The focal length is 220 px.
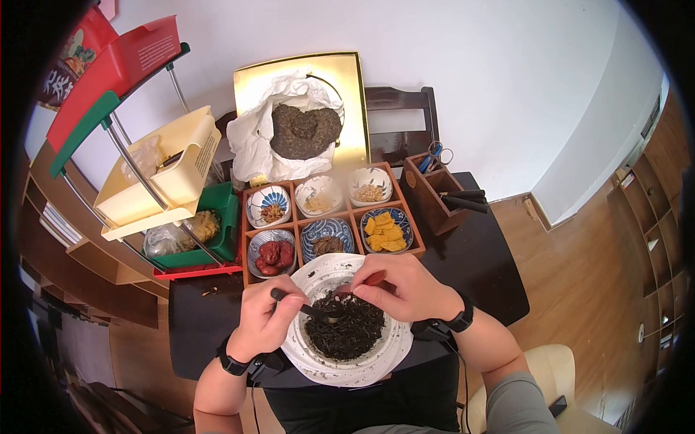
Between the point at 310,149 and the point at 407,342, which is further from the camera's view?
the point at 310,149

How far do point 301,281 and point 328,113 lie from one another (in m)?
0.343

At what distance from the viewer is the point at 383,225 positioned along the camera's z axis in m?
0.411

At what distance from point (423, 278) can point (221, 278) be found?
0.394 metres

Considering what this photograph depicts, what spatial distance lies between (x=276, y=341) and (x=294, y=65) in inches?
19.68

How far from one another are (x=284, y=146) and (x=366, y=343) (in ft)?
1.359

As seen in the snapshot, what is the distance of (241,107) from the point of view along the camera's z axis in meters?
0.385

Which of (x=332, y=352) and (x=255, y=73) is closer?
(x=332, y=352)

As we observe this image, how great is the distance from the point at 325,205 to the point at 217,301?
30.7 centimetres

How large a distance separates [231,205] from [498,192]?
65.19 inches

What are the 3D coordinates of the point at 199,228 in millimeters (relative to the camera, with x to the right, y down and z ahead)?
(-341, 19, 389)

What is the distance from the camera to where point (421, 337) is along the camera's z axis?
0.963ft

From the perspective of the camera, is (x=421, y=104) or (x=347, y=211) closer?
(x=347, y=211)

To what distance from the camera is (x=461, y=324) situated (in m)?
0.262

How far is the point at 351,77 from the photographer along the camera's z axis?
0.426 meters

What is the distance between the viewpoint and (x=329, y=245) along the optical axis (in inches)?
16.13

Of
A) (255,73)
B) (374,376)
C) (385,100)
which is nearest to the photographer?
(374,376)

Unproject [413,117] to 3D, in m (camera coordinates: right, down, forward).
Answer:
(0.177, -0.325, 0.632)

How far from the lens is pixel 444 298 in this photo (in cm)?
25.6

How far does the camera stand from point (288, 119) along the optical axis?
0.426m

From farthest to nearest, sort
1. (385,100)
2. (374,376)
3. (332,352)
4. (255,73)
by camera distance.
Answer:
(385,100)
(255,73)
(332,352)
(374,376)

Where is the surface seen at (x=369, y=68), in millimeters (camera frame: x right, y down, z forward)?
(31, -400, 489)

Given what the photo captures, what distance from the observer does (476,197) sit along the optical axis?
36.0 cm
